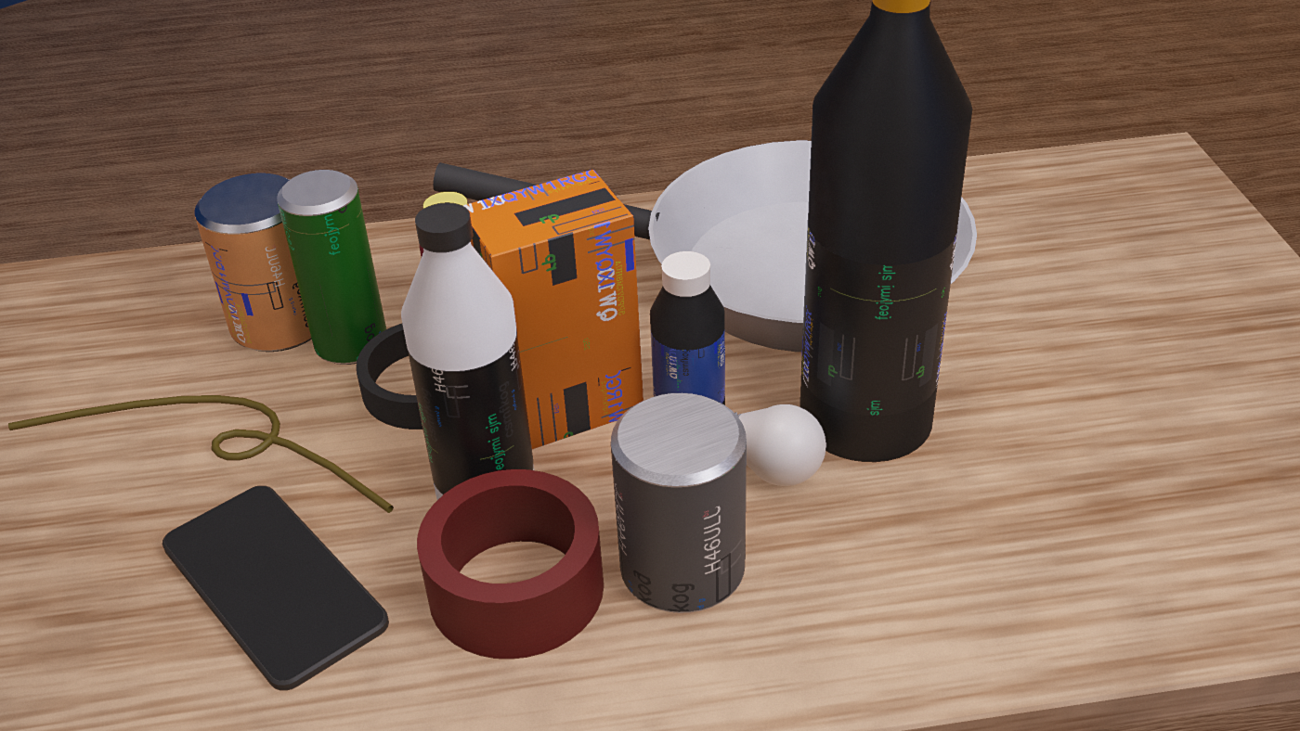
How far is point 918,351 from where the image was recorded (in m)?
0.824

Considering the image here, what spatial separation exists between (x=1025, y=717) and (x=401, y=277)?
1.865ft

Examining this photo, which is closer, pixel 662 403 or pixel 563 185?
pixel 662 403

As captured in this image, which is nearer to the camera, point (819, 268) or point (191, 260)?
point (819, 268)

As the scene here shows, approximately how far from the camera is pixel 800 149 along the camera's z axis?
3.605 ft

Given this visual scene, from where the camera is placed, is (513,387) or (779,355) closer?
(513,387)

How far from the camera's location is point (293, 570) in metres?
0.811

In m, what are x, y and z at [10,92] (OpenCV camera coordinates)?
(-1.245, -0.533, 2.659)

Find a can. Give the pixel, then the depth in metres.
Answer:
(680,501), 0.723 metres

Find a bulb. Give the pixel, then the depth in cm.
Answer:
(783, 443), 82.9 cm

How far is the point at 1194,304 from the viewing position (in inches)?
38.94

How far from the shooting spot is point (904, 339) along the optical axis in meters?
0.814

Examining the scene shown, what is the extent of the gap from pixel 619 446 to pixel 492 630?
12.5 centimetres

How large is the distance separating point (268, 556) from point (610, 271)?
10.57 inches

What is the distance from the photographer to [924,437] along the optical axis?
2.900 feet

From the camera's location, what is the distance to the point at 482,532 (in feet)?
2.687

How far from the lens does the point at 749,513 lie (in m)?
0.845

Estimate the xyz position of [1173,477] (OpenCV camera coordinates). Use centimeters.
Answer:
(32.8, 7.0, 85.5)

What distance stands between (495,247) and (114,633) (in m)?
0.314
